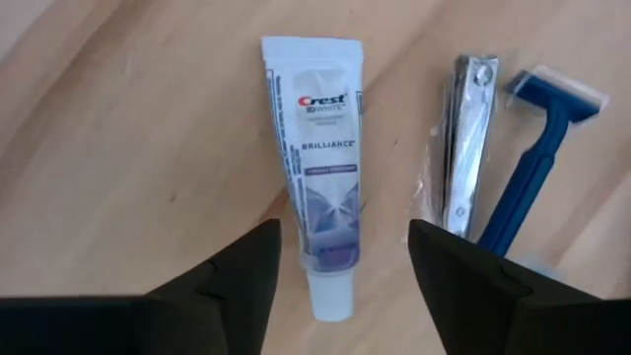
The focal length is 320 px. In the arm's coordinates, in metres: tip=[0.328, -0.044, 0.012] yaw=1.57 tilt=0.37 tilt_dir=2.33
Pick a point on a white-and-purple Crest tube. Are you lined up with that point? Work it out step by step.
White-and-purple Crest tube: pixel (315, 168)
Where the gripper would land: (347, 235)
Offset right in the image: about -0.011 m
Offset up in the image: about 0.024 m
Image right, in the arm's axes = (cos(yaw), sin(yaw)) = (cos(1.57), sin(1.57)) = (0.001, 1.000)
Image up, in the arm's axes = (-sin(yaw), cos(yaw)) = (-1.000, 0.001)
Move = offset right * image right + offset up * image up = -0.011 * (0.001, 1.000) + 0.024 * (-1.000, 0.001) = (-0.024, -0.011) m
Goal = tip + move = (0.328, -0.044) + (-0.024, -0.011) = (0.304, -0.055) m
Length of the move = sqrt((-0.024)^2 + (-0.011)^2) = 0.026 m
Lined up (within 0.02 m)? 0.026 >= 0.02, so no
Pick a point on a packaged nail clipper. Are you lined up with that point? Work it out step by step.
Packaged nail clipper: pixel (463, 148)
Where the gripper would land: (347, 235)
Offset right in the image: about 0.051 m
Offset up in the image: about 0.030 m
Image right, in the arm's axes = (cos(yaw), sin(yaw)) = (cos(1.57), sin(1.57)) = (0.001, 1.000)
Image up, in the arm's axes = (-sin(yaw), cos(yaw)) = (-1.000, 0.001)
Move = offset right * image right + offset up * image up = 0.051 * (0.001, 1.000) + 0.030 * (-1.000, 0.001) = (-0.030, 0.051) m
Goal = tip + move = (0.328, -0.044) + (-0.030, 0.051) = (0.298, 0.007) m
Length of the move = sqrt((-0.030)^2 + 0.051^2) = 0.059 m
Lined up (within 0.02 m)? 0.059 >= 0.02, so no
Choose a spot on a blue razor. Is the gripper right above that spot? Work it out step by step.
Blue razor: pixel (537, 168)
Where the gripper would land: (347, 235)
Offset right in the image: about 0.084 m
Offset up in the image: about 0.022 m
Image right, in the arm's axes = (cos(yaw), sin(yaw)) = (cos(1.57), sin(1.57)) = (0.001, 1.000)
Image up, in the arm's axes = (-sin(yaw), cos(yaw)) = (-1.000, 0.001)
Move = offset right * image right + offset up * image up = 0.084 * (0.001, 1.000) + 0.022 * (-1.000, 0.001) = (-0.022, 0.084) m
Goal = tip + move = (0.328, -0.044) + (-0.022, 0.084) = (0.306, 0.040) m
Length of the move = sqrt((-0.022)^2 + 0.084^2) = 0.087 m
Lined up (within 0.02 m)? 0.087 >= 0.02, so no
